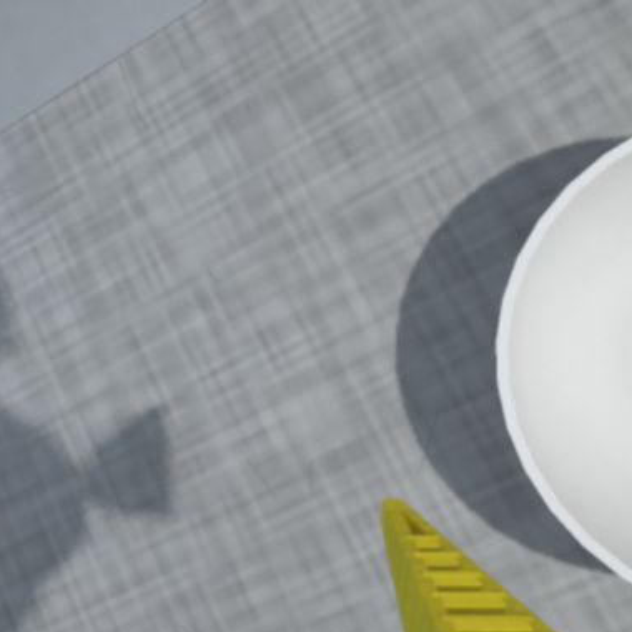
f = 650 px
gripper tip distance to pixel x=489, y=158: 7 inches
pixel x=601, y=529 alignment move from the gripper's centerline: 4 inches right, then 2 inches down
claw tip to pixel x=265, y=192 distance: 6 inches
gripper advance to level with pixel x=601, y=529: 2 inches
